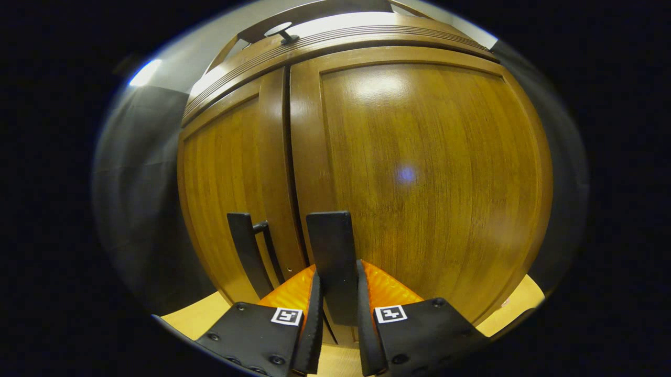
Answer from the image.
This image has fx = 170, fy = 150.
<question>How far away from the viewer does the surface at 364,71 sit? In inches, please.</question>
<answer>About 5 in.</answer>
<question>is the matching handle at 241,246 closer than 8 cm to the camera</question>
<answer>Nope.</answer>
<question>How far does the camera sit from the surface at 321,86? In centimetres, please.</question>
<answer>About 13 cm.</answer>
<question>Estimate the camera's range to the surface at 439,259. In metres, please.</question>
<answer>About 0.12 m.</answer>
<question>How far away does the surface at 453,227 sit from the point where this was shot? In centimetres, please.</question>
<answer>About 11 cm.</answer>
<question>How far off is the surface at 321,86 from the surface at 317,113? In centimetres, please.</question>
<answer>About 4 cm.</answer>
